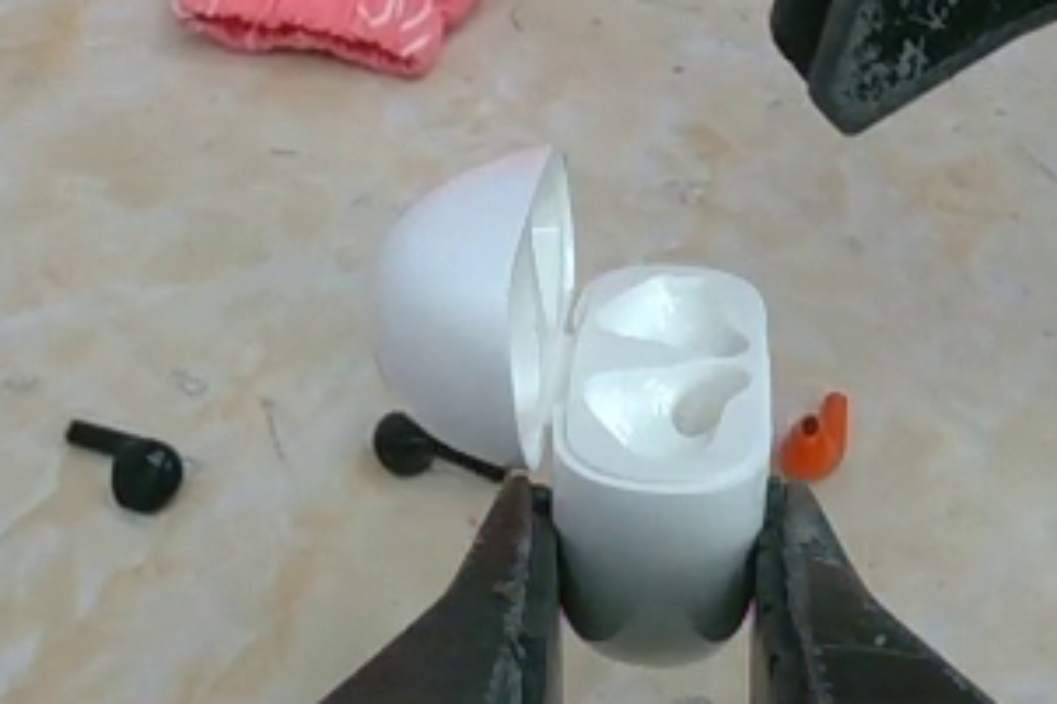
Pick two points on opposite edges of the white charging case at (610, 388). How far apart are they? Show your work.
Real span ≈ 4.7 cm
Edge pixels: (451, 184), (748, 565)
Span in the image = √((748 − 451)² + (565 − 184)²) = 483 px
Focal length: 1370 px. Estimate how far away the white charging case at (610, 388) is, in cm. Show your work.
Distance = focal length × real span ÷ span in the image = 1370 × 4.7 ÷ 483 = 13.3 cm
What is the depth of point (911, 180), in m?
0.428
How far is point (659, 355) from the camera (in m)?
0.131
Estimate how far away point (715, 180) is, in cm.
41.5
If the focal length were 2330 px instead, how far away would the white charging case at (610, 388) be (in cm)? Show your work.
Distance = focal length × real span ÷ span in the image = 2330 × 4.7 ÷ 483 = 22.7 cm
